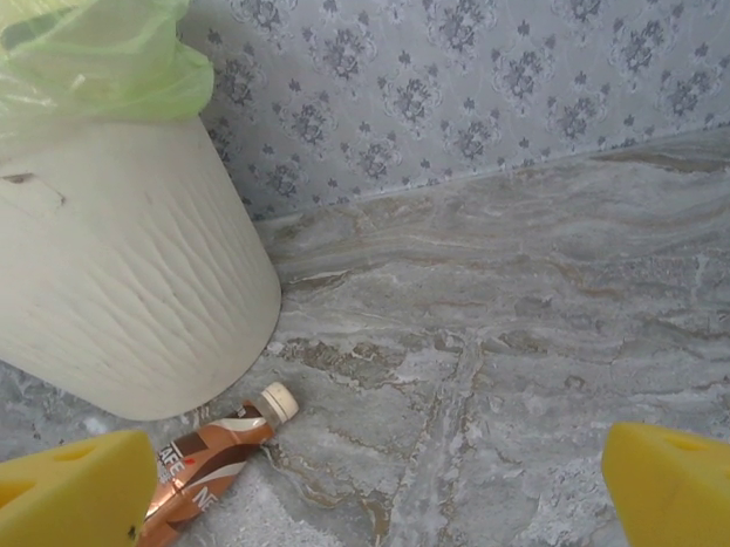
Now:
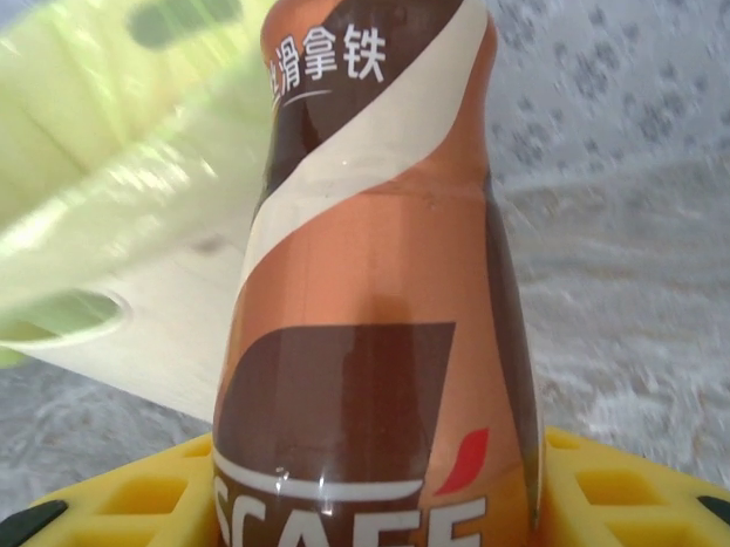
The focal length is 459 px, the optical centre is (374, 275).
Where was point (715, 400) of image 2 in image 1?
[492, 348]
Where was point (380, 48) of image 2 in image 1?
out of view
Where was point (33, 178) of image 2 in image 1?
out of view
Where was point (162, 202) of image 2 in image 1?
out of view
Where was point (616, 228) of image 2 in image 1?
[438, 226]
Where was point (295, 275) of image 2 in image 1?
out of view
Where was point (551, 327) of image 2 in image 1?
[379, 303]
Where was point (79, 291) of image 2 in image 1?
out of view
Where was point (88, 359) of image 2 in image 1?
out of view
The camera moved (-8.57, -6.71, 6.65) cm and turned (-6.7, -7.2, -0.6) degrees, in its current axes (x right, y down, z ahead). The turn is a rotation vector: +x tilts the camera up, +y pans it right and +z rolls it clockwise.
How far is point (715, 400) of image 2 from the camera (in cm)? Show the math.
In image 1: (492, 348)
Lens distortion: small
With the camera's turn undone = (492, 348) rotated by (6.7, 7.2, 0.6) degrees = (554, 297)
Shift in x = 554 - 715 = -161 px
Pixels from centre = 554 - 374 = 180 px
Depth = (focal length · move right - pixels from centre · move ahead) / shift = (459 · (-8.57) - 180 · 6.65) / (-161) = (-3933.63 - 1197) / (-161) = -5130.63 / (-161) = 31.9 cm
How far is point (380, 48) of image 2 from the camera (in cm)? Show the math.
In image 1: out of view, so can't triangulate
Depth ≈ 6.7 cm
